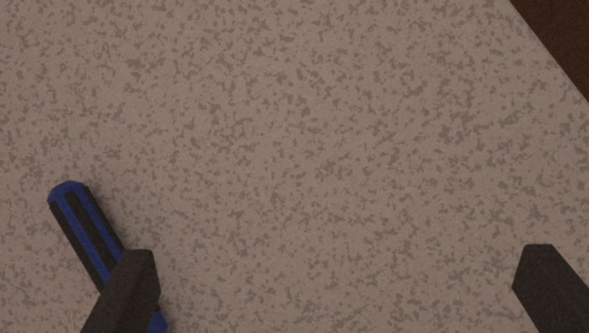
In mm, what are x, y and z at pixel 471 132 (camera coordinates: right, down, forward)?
(67, -13, 160)

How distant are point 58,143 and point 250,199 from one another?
0.083m

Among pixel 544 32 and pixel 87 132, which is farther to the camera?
pixel 544 32

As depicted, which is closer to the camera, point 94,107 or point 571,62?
point 94,107

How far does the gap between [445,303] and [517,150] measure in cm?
6.4

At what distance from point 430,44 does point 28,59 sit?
162 mm

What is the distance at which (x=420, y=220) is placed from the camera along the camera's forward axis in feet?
0.534

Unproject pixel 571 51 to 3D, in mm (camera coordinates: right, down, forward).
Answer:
(506, -210, 776)

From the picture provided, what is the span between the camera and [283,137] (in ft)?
0.547

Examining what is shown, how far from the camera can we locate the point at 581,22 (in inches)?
30.44

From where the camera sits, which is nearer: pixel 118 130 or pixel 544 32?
pixel 118 130

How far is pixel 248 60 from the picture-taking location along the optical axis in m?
0.167

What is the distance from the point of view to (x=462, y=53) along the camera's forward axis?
6.29 inches

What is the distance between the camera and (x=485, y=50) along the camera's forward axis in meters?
0.159

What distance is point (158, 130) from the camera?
17.1 centimetres

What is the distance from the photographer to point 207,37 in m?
0.168

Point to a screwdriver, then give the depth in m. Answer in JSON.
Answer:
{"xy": [92, 236], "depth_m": 0.159}

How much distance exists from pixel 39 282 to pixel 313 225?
0.117 m
